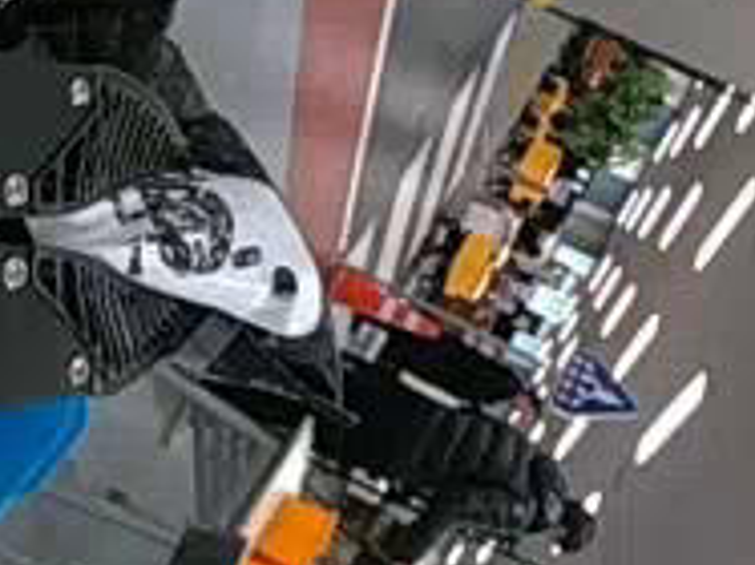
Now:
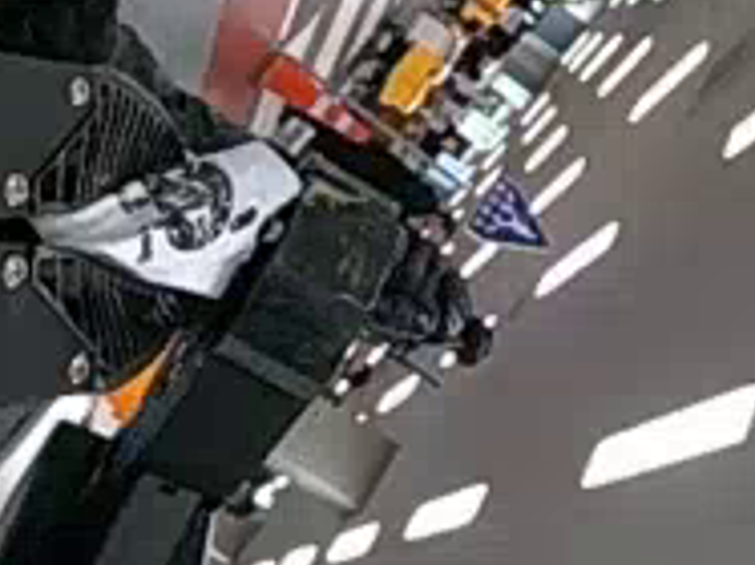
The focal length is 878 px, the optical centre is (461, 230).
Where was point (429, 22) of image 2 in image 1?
[481, 209]
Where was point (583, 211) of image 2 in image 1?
[667, 368]
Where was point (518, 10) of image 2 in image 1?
[565, 181]
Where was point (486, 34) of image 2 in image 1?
[538, 210]
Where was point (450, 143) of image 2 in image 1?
[522, 321]
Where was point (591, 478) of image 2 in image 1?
out of view
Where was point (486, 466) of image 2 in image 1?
out of view
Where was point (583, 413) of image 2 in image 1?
out of view
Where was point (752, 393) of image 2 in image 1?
out of view
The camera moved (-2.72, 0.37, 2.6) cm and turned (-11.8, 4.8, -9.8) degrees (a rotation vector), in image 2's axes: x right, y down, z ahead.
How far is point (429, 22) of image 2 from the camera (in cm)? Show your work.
In image 1: (481, 209)
Lens distortion: small
With the camera's turn undone = (481, 209) rotated by (11.8, -4.8, 9.8) degrees = (426, 23)
Parallax in x = 426 − 429 = -3 px, too small to triangulate
Depth ≈ 718.5 cm
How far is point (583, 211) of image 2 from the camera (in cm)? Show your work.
In image 1: (667, 368)
Lens distortion: small
With the camera's turn undone = (667, 368) rotated by (11.8, -4.8, 9.8) degrees = (578, 212)
Parallax in x = 578 − 583 = -5 px, too small to triangulate
Depth ≈ 620.8 cm
